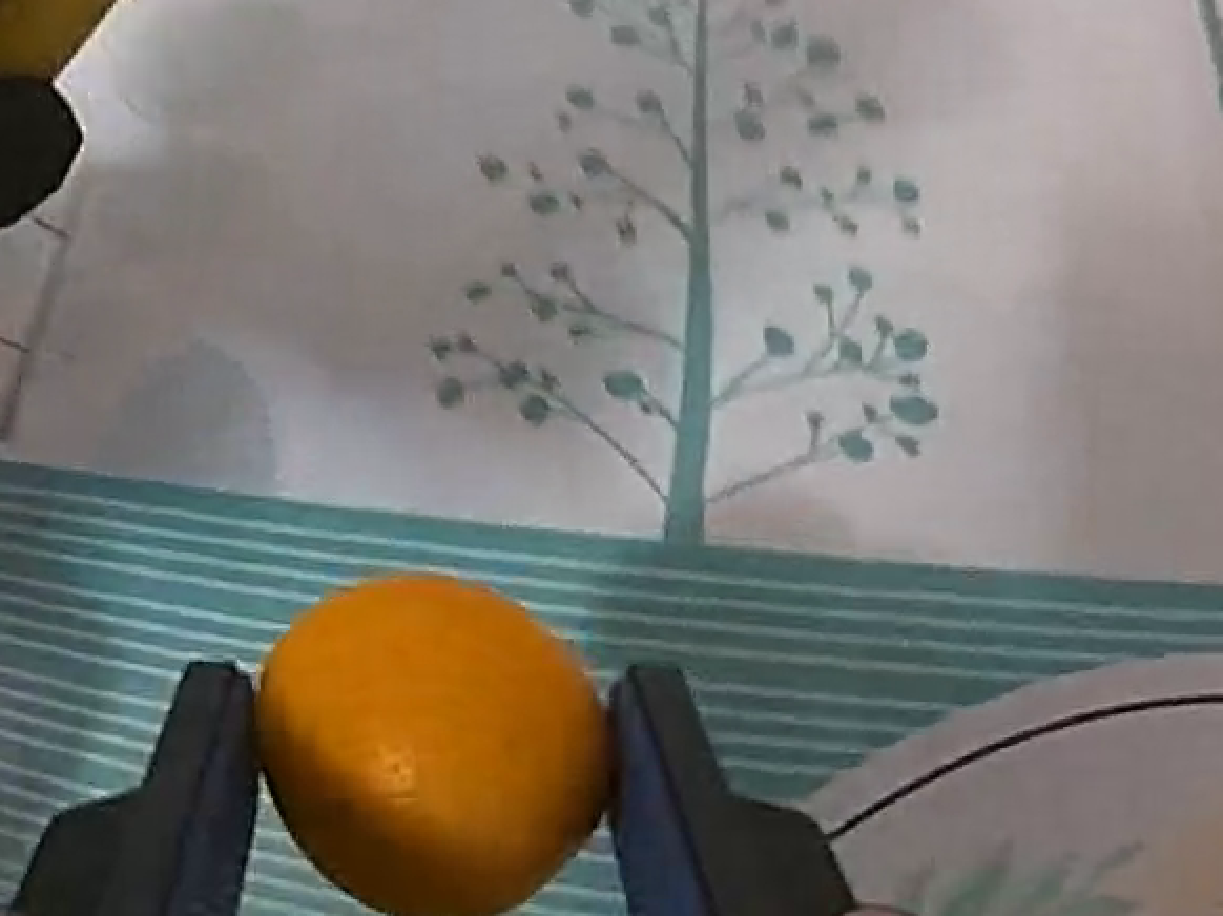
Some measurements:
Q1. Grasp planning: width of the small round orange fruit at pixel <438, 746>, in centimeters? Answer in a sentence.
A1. The small round orange fruit at pixel <438, 746> is roughly 3.4 cm across.

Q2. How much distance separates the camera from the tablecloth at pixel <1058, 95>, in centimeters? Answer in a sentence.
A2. Relative to the camera, the tablecloth at pixel <1058, 95> sits at a depth of 21.2 cm.

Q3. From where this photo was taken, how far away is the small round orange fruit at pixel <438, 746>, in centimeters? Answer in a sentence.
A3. The depth of the small round orange fruit at pixel <438, 746> is 10.8 cm.

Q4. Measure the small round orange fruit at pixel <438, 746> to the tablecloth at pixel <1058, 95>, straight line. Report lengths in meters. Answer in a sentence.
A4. Between the small round orange fruit at pixel <438, 746> and the tablecloth at pixel <1058, 95>, the distance is 0.175 m.

